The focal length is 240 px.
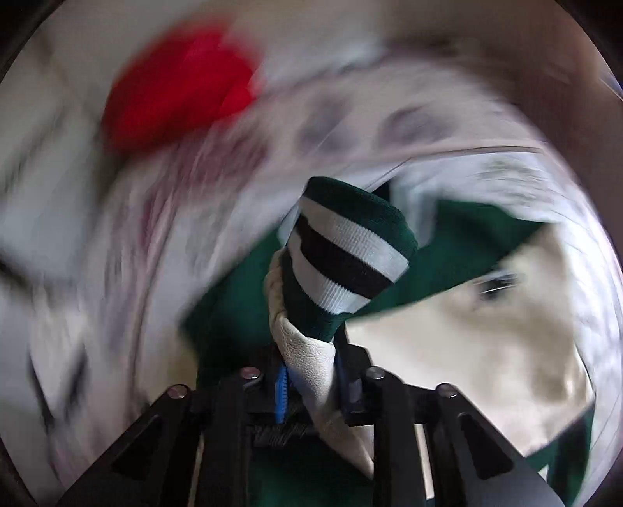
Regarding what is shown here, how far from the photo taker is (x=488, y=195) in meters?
0.138

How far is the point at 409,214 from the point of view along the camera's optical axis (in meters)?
0.150

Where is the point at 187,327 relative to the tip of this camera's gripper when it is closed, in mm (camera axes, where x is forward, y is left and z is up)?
(23, 89, -9)

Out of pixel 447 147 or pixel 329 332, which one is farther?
pixel 447 147

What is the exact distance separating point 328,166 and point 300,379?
17.7 centimetres

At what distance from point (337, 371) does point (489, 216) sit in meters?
0.144

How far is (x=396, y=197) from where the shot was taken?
0.524ft

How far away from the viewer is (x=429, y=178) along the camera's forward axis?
162 millimetres

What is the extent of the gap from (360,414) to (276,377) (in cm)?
3.2

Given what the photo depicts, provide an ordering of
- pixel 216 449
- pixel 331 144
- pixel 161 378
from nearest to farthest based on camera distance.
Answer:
1. pixel 216 449
2. pixel 161 378
3. pixel 331 144

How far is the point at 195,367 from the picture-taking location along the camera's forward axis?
133 millimetres

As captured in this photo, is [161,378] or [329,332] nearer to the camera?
[329,332]

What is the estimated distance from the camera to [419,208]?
0.493 feet

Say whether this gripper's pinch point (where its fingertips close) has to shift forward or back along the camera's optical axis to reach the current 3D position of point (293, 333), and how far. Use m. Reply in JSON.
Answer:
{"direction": "back", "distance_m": 0.045}

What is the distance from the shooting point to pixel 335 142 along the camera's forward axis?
0.219 metres

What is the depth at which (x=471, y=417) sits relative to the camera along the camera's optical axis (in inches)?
2.05

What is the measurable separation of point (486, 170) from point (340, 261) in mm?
177

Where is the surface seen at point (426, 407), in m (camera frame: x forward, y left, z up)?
(0.067, -0.042, -0.051)

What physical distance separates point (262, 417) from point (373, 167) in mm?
190

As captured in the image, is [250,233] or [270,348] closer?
[270,348]

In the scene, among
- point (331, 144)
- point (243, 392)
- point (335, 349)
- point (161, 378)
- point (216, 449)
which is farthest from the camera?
point (331, 144)

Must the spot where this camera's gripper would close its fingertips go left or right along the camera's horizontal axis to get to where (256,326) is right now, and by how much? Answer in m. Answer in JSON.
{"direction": "left", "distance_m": 0.032}

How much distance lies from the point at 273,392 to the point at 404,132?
0.246 m

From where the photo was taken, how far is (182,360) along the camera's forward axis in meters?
0.139

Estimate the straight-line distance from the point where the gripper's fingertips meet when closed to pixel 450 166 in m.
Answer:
0.168

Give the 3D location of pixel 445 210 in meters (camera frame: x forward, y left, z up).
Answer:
(0.144, -0.093, 0.037)

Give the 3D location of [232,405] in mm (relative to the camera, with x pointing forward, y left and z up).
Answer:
(60, 23, -42)
